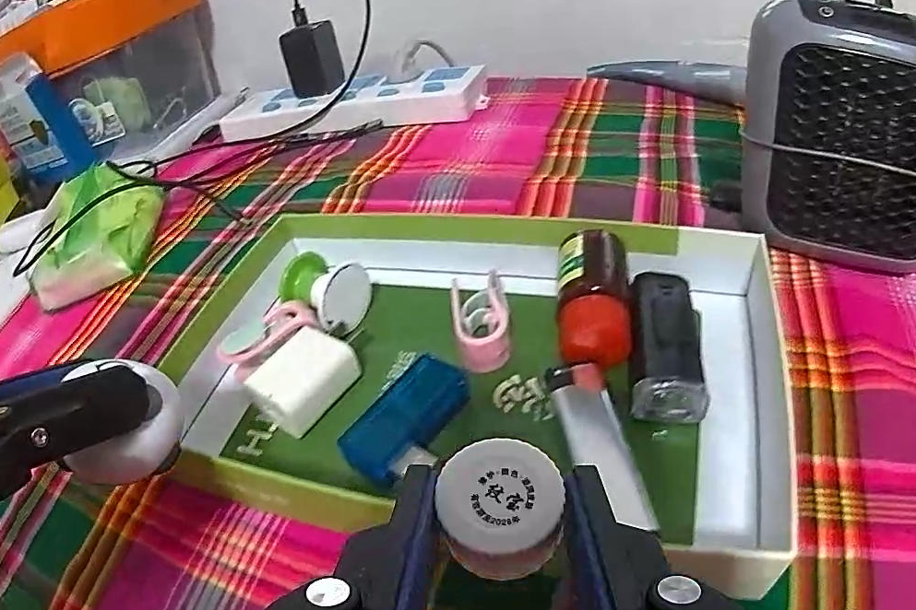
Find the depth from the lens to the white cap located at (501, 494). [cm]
11.1 centimeters

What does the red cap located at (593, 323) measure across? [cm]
2.7 centimeters

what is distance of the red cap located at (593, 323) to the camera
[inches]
8.2 inches

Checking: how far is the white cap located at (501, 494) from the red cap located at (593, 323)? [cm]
11.1 centimeters

